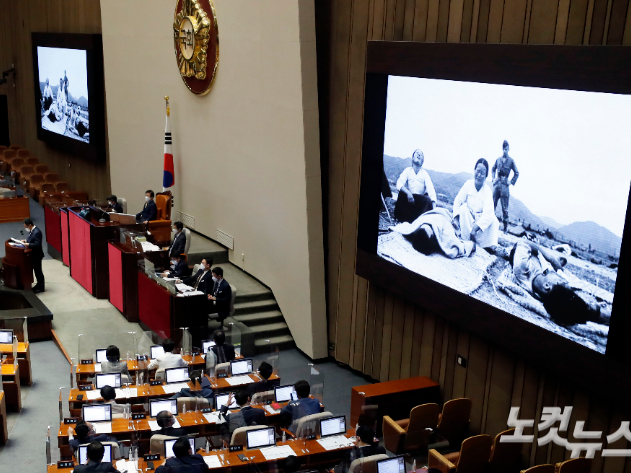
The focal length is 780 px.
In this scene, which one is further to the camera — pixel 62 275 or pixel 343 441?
pixel 62 275

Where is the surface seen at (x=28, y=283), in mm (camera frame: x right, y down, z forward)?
(-4886, 800, 13163)

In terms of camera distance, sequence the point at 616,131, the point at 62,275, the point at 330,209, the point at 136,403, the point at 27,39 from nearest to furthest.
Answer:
the point at 616,131
the point at 136,403
the point at 330,209
the point at 62,275
the point at 27,39

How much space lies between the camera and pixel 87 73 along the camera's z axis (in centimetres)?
1731

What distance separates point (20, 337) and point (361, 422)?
17.4 feet

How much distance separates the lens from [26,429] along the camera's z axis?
907 centimetres

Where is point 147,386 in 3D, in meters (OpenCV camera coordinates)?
(-1.96, 1.75, 9.03)

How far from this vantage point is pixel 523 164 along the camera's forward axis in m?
7.56

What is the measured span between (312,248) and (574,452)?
15.2 feet

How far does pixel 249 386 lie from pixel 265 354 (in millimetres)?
746

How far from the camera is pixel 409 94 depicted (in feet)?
29.7

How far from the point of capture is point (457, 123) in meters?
8.35

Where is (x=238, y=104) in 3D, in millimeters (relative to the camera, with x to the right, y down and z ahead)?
(-1229, -2106, 12400)

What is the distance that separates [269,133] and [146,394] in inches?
176

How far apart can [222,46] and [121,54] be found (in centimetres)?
419

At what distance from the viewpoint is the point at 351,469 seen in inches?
276

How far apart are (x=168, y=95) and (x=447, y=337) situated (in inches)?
313

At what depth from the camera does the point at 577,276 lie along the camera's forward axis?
278 inches

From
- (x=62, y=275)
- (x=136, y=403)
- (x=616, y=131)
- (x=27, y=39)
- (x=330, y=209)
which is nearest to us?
(x=616, y=131)

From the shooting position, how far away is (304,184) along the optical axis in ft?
35.1

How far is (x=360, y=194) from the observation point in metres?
9.97

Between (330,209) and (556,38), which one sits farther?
(330,209)
